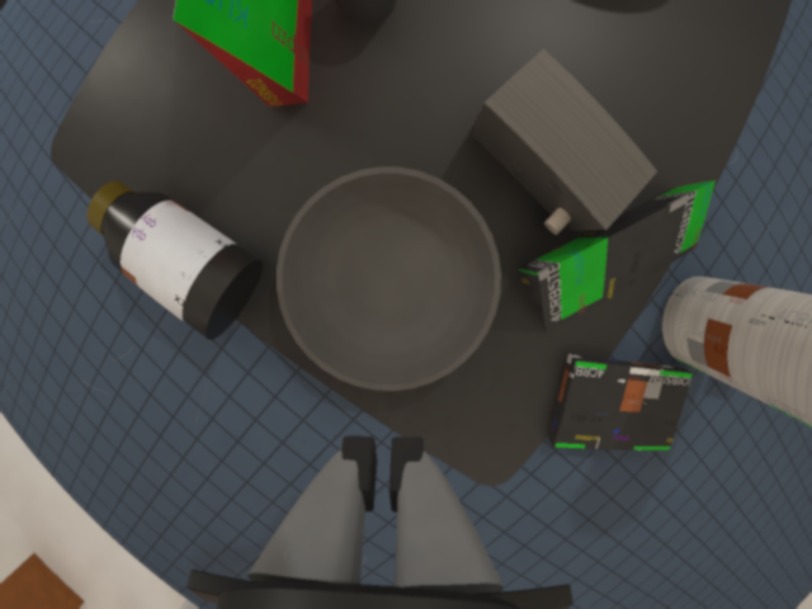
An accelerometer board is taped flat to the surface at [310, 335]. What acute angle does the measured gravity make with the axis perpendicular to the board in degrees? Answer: 60°
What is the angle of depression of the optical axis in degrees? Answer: 82°
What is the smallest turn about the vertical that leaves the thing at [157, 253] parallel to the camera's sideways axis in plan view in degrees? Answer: 33°
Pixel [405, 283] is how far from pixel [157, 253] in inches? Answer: 5 inches
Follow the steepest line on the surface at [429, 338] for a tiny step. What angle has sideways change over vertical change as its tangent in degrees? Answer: 51°
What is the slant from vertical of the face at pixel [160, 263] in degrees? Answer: 86°
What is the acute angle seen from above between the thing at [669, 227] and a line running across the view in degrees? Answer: 27°
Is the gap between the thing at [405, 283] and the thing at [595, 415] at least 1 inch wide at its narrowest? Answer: yes
